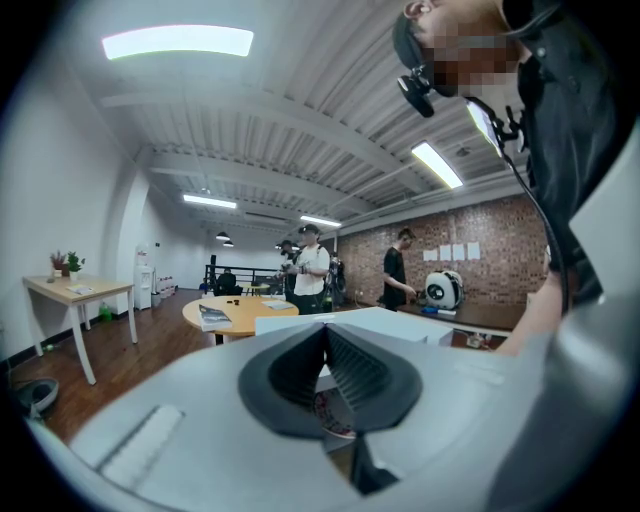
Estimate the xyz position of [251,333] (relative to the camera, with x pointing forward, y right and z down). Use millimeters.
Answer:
(781, -399, 485)

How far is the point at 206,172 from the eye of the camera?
2016 millimetres

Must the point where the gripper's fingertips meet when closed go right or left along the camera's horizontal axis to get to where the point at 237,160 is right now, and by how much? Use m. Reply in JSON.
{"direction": "left", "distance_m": 1.433}

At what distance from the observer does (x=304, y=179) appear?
9.318 ft

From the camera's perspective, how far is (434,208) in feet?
8.29

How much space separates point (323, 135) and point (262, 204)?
3.16 m

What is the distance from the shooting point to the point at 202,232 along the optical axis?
13.187 feet

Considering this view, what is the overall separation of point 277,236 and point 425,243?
13.757 ft

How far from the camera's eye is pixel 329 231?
5.16 m

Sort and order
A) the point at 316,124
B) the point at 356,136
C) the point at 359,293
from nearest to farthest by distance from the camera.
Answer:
the point at 316,124
the point at 356,136
the point at 359,293

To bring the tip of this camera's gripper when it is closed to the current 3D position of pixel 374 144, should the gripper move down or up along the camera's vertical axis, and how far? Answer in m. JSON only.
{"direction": "up", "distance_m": 1.526}

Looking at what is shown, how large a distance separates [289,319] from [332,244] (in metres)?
4.78

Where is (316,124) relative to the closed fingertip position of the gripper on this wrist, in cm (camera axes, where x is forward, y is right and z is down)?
(121.0, -3.7, -140.0)

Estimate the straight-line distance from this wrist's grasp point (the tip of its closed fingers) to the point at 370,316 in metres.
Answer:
0.40

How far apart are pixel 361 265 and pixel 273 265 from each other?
277.8cm

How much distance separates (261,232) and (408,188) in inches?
169.37

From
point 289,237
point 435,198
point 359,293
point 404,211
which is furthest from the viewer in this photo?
point 289,237

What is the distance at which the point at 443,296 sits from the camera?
1087 millimetres

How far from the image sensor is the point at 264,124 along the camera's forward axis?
1.53 m

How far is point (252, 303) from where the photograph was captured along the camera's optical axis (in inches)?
53.24

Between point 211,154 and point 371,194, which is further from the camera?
point 371,194

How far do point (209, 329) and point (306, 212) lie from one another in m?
4.31

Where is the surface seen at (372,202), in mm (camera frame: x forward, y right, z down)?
(3725, 1392, -1283)

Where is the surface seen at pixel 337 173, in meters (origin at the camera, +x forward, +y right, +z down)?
(2.609, 0.338, -1.450)

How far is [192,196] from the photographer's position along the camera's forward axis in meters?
2.40

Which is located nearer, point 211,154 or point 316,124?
point 316,124

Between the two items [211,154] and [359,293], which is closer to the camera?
[211,154]
